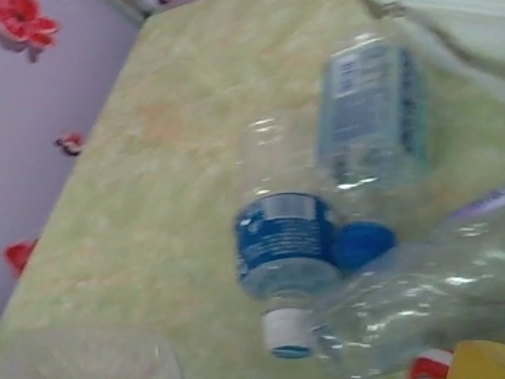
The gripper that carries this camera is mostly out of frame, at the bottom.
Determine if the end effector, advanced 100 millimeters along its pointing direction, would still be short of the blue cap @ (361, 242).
Yes.

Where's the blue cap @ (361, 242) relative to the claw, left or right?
Right.

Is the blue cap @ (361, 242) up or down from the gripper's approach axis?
Down.

